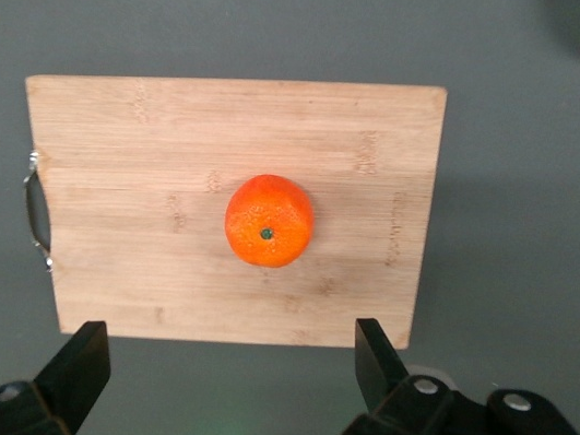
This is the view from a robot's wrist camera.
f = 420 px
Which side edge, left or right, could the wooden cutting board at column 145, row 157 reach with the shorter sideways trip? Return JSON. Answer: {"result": "left"}
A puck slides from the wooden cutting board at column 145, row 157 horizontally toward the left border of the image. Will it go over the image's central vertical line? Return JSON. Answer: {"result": "no"}
